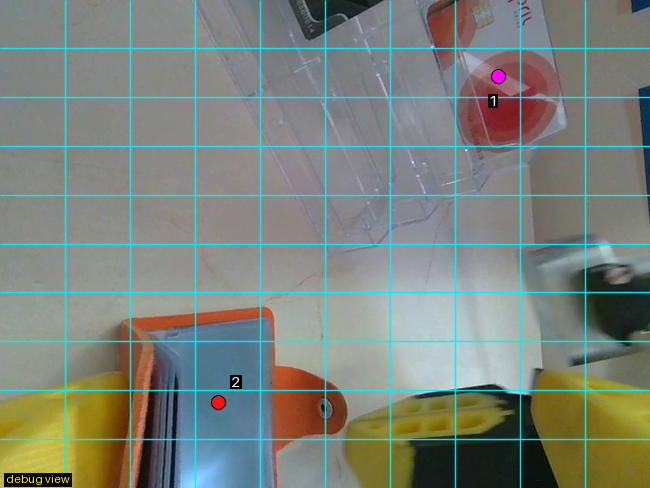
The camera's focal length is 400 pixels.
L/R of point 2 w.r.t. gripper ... left
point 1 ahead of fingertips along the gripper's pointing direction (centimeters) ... 16.2
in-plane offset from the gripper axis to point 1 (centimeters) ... 9.0 to the right, then 6.0 up
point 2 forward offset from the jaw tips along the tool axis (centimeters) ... 5.4
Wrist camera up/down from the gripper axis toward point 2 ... down
